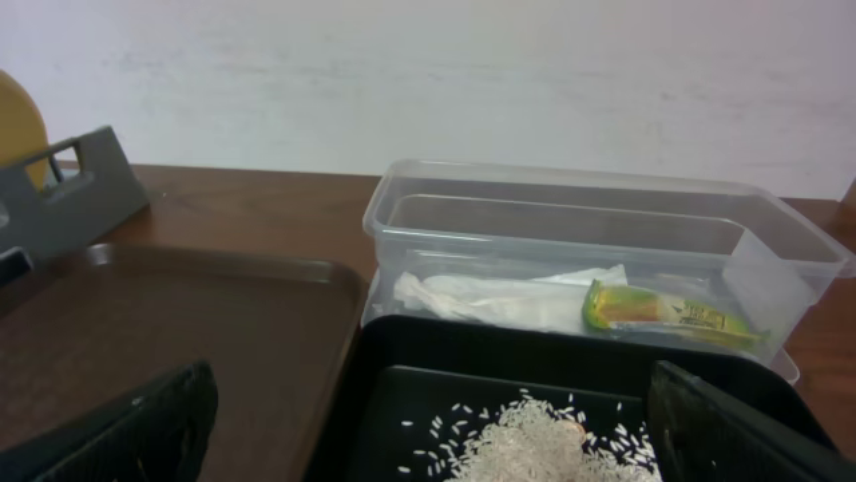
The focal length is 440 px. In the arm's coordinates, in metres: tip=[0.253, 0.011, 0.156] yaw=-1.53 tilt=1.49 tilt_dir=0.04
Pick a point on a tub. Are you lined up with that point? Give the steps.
Tub: at (575, 228)
Going straight down, the gripper lands: below the picture
Offset right in the picture ≈ 0.139 m
Offset up in the picture ≈ 0.291 m
Picture right, in the arm's axes = (cos(yaw), sin(yaw)) = (cos(-1.53), sin(-1.53)) = (0.041, -0.999)
Picture up, in the arm's axes = (-sin(yaw), cos(yaw)) = (0.999, 0.041)
Move = offset right · picture right + offset up · picture up = 0.139 · (0.041, -0.999) + 0.291 · (0.999, 0.041) = (0.296, -0.127) m
Goal = tip + move = (0.253, 0.011) + (0.296, -0.127) = (0.549, -0.116) m
Distance to move = √(0.296² + (-0.127)²) = 0.322 m
Lined up (within 0.02 m)? 0.322 ≥ 0.02, so no
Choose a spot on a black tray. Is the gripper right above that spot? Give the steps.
Black tray: at (403, 362)
Going straight down, the gripper lands: below the picture
Offset right in the picture ≈ -0.016 m
Offset up in the picture ≈ 0.167 m
Picture right, in the arm's axes = (cos(yaw), sin(yaw)) = (cos(-1.53), sin(-1.53)) = (0.041, -0.999)
Picture up, in the arm's axes = (-sin(yaw), cos(yaw)) = (0.999, 0.041)
Move = offset right · picture right + offset up · picture up = -0.016 · (0.041, -0.999) + 0.167 · (0.999, 0.041) = (0.166, 0.023) m
Goal = tip + move = (0.253, 0.011) + (0.166, 0.023) = (0.419, 0.034) m
Distance to move = √(0.166² + 0.023²) = 0.168 m
Lined up (within 0.02 m)? 0.168 ≥ 0.02, so no
